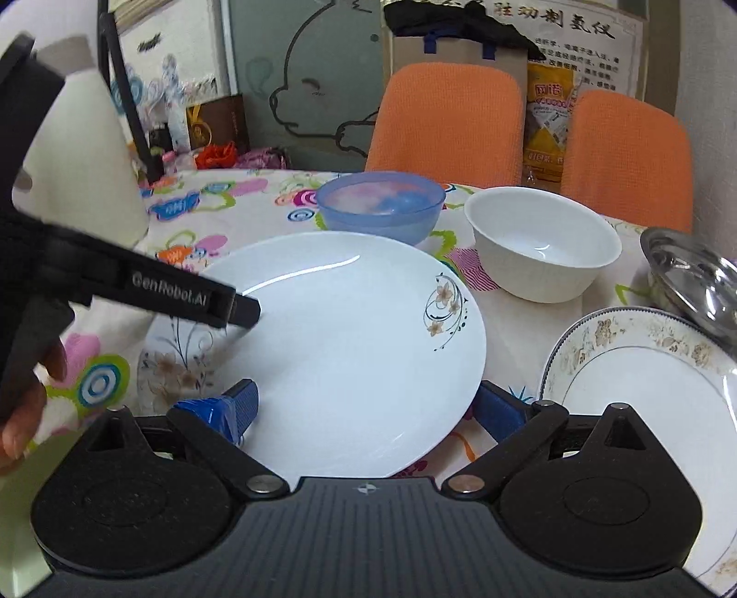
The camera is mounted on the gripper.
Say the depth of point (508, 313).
Roughly 210 mm.
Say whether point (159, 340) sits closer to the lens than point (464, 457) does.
Nope.
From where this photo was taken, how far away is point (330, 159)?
Roughly 1451 mm.
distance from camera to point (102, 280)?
Roughly 91 mm.
